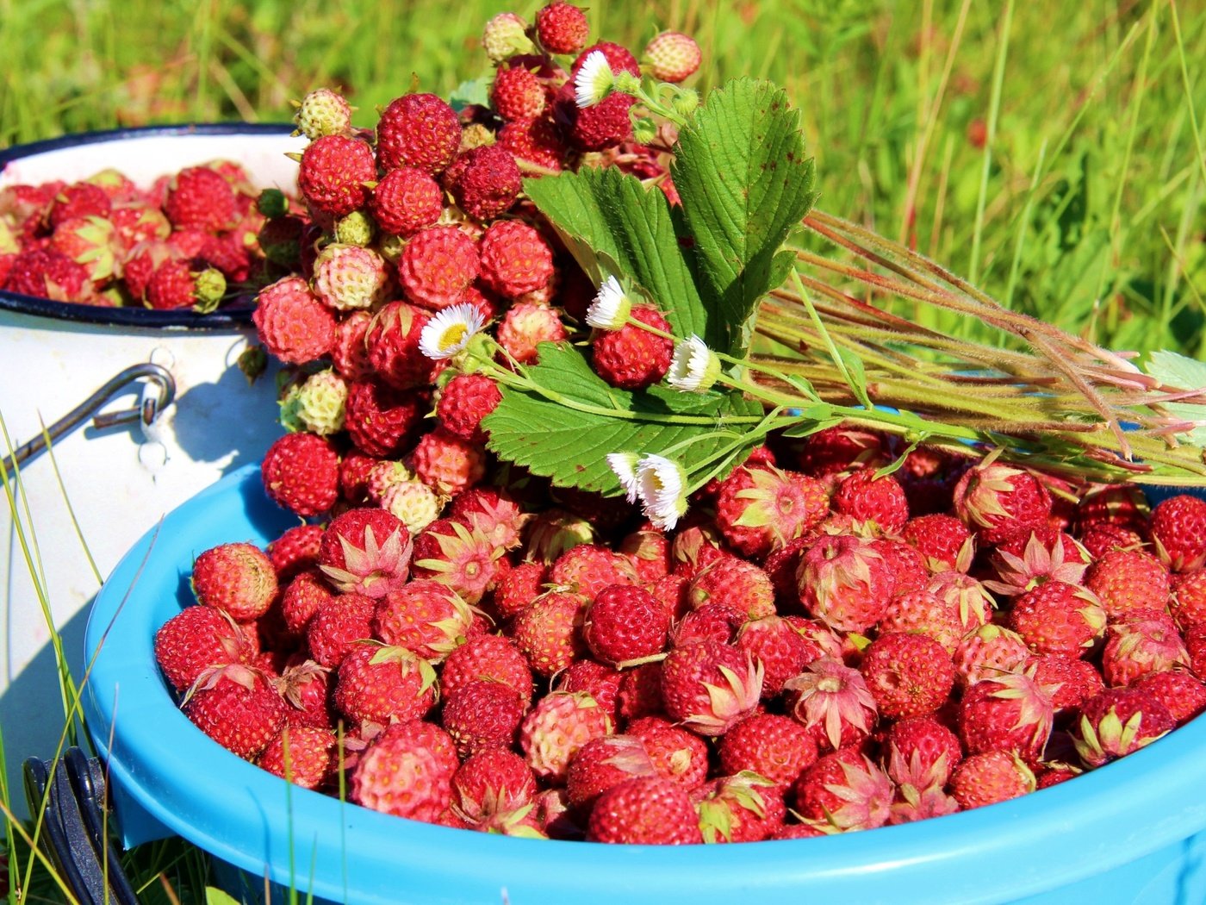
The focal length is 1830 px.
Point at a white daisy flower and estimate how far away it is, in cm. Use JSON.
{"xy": [661, 490], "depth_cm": 28.6}
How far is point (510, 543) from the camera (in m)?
0.318
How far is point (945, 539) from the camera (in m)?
0.320
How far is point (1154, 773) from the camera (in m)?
0.255
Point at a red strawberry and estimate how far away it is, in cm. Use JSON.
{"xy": [644, 814], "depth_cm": 25.5}
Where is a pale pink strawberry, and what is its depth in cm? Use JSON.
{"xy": [767, 508], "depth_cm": 31.0}
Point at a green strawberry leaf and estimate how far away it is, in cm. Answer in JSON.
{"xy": [743, 196], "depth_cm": 30.7}
